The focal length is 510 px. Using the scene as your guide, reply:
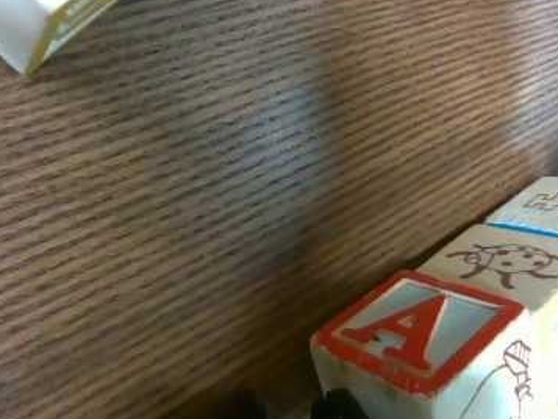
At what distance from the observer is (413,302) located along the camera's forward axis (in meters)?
0.10

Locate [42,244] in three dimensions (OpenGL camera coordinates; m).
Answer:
(-0.037, -0.006, -0.080)

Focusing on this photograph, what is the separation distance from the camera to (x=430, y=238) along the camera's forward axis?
4.91 inches

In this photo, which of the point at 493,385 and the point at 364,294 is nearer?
the point at 493,385

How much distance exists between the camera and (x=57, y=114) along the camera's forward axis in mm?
81

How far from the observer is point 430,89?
0.12 m

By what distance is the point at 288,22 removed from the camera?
103 mm

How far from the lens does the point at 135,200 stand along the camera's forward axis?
0.285ft

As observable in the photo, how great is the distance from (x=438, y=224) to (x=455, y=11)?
0.05 meters

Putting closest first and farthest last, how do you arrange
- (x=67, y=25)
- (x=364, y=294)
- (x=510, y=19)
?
(x=67, y=25), (x=364, y=294), (x=510, y=19)

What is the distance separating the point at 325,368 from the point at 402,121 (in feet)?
0.20

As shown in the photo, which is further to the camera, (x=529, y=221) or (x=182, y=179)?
(x=529, y=221)

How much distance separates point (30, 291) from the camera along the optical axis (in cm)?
7.9

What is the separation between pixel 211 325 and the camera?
94 millimetres

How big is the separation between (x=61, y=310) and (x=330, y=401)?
0.05 m

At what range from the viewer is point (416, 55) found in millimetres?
122

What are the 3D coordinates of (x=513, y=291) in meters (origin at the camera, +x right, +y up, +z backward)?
(0.045, -0.016, -0.094)

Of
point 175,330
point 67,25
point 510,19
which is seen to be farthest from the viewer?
point 510,19

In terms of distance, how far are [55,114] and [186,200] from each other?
25mm

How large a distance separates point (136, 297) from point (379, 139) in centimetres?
6.3

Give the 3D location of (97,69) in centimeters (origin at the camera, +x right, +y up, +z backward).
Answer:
(-2.9, 2.3, -8.4)

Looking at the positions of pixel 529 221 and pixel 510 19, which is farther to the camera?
pixel 510 19

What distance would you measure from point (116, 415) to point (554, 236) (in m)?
0.10
